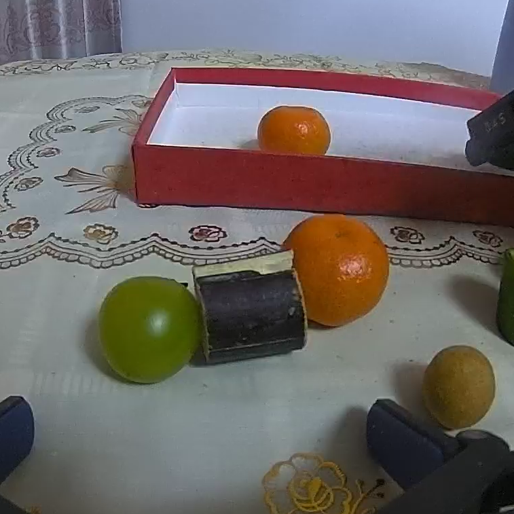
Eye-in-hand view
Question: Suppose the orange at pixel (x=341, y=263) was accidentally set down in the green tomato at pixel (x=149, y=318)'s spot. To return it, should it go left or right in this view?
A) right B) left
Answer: A) right

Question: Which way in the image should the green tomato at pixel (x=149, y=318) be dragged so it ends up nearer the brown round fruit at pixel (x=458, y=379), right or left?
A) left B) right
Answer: B) right

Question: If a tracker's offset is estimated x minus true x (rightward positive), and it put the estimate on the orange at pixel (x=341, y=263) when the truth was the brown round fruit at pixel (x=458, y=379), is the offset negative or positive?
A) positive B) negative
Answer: B) negative

